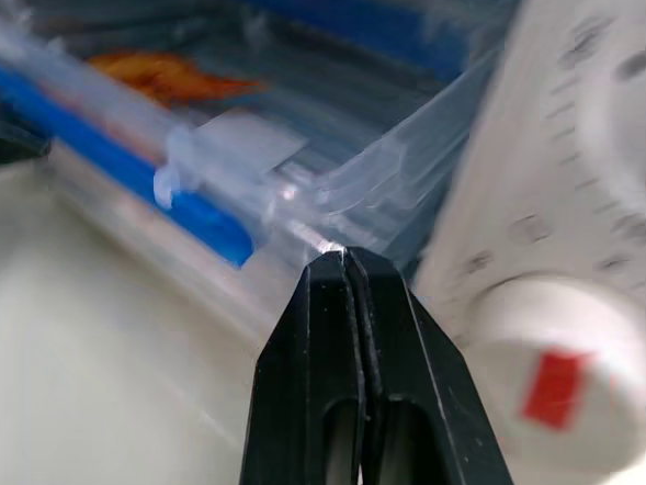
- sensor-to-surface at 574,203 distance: 85 millimetres.
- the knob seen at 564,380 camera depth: 86 millimetres.
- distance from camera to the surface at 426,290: 117 millimetres.
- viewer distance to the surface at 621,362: 83 millimetres.
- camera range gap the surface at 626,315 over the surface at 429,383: 27 millimetres.
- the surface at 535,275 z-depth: 95 millimetres.
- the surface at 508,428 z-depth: 101 millimetres.
